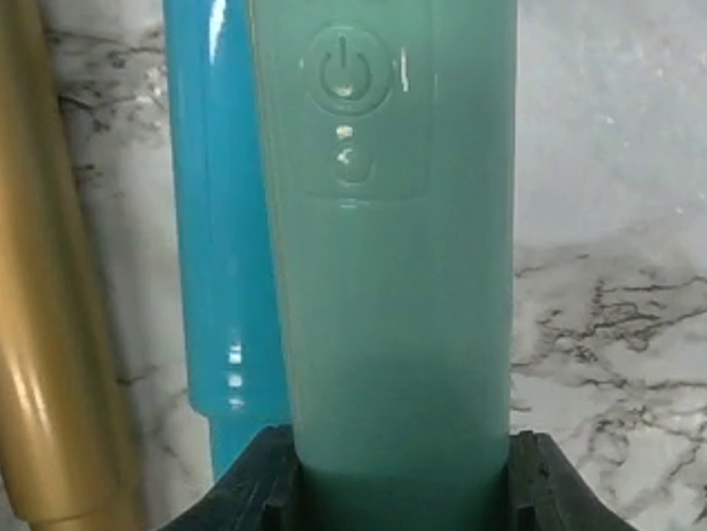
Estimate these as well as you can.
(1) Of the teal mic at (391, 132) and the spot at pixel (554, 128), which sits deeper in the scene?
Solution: the spot at pixel (554, 128)
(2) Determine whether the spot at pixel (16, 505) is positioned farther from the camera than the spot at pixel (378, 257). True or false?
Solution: true
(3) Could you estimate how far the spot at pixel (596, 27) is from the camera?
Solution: around 206 millimeters
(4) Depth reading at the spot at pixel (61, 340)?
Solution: around 213 millimeters
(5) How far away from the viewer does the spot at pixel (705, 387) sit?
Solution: around 212 millimeters
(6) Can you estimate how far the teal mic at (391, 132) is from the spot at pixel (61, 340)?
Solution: around 137 millimeters
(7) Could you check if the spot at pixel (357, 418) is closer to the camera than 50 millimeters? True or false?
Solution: false
